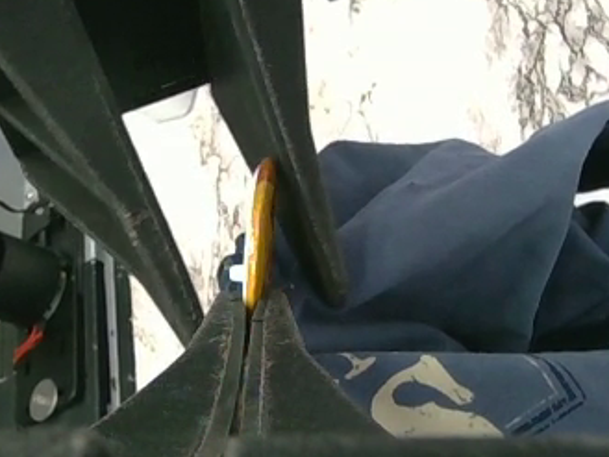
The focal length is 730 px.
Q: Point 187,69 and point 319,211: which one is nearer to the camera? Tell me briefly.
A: The closer one is point 319,211.
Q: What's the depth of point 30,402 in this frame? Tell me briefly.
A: Depth: 52.7 centimeters.
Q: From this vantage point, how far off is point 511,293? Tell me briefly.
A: Somewhere near 20.4 centimeters.
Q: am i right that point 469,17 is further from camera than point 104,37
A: Yes.
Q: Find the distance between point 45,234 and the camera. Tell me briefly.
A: I'd say 59.3 centimeters.
